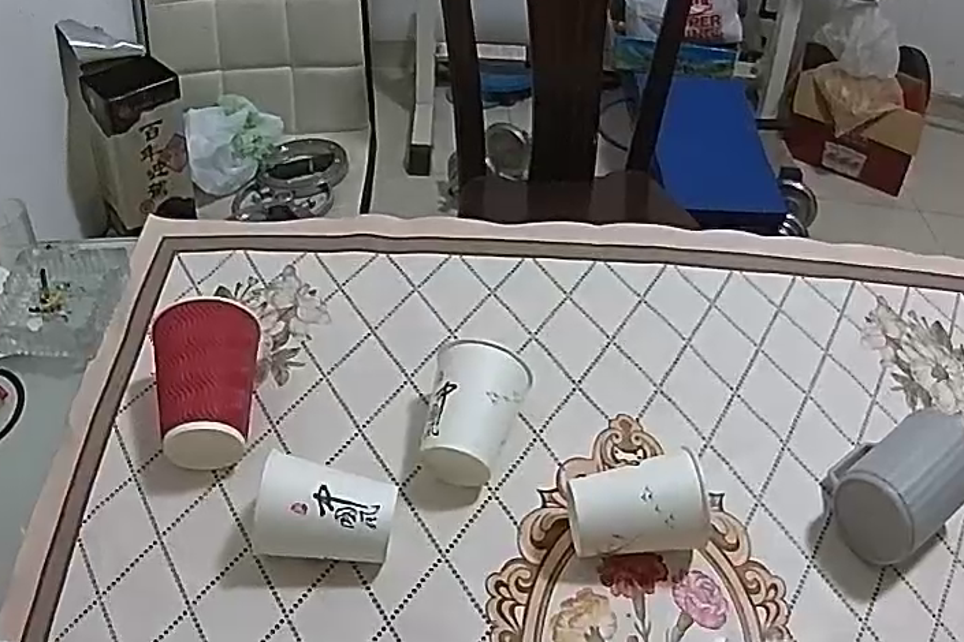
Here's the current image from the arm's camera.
Ignore everything else; how wide is the red cup at pixel column 207, row 380, in metres?
It measures about 0.077 m.
Report the longest visible dimension of the red cup at pixel column 207, row 380. (in metres)
Around 0.131 m long.
Which of the two, the dark wooden chair at pixel column 566, row 52 or the white cup at pixel column 637, row 503, is further from the camera?
The farther one is the dark wooden chair.
i need the depth for the grey ribbed cup at pixel column 904, row 485
(in metres)
The grey ribbed cup at pixel column 904, row 485 sits about 0.489 m away.
I'm wondering how far the dark wooden chair at pixel column 566, row 52 is from the grey ribbed cup at pixel column 904, row 485. (in metres)
Roughly 0.955 m in a straight line.
How far is the red cup at pixel column 207, row 380 from me, looking through this camera, in metres?
I'd say 0.594 m.
